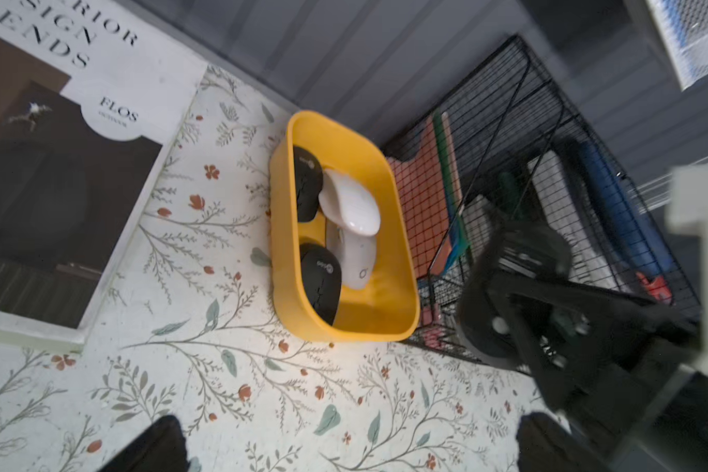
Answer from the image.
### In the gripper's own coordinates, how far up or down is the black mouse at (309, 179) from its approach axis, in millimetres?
40 mm down

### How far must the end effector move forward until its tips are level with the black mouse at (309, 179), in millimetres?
320 mm

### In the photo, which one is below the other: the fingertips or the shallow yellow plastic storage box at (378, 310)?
the fingertips

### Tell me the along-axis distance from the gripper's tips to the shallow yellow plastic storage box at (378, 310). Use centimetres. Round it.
26 cm

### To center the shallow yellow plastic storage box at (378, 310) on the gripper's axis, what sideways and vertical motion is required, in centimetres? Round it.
4 cm right; 17 cm down

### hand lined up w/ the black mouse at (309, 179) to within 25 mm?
no

